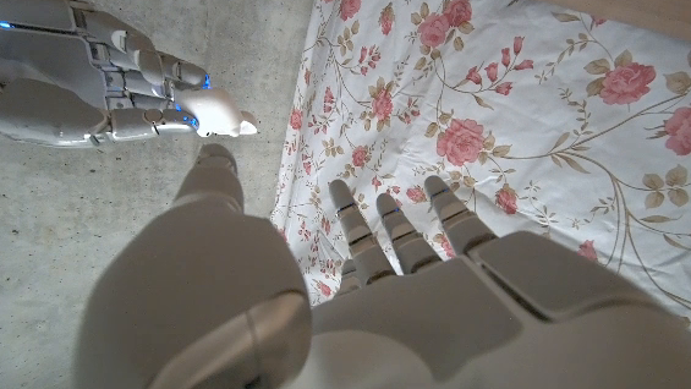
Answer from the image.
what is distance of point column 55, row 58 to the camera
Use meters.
Seen from the camera, point column 55, row 58 lies at a depth of 0.212 meters.

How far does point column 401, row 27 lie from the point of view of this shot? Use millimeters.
The camera sees point column 401, row 27 at a depth of 550 millimeters.

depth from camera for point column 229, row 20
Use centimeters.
Along the camera's viewing axis, point column 229, row 20 is 68.0 centimeters out.

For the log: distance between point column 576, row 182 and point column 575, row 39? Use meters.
The vector from point column 576, row 182 to point column 575, row 39 has a length of 0.179 meters.

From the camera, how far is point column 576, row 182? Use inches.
The z-distance from the camera to point column 576, row 182 is 15.5 inches.

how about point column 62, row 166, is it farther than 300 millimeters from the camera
Yes.

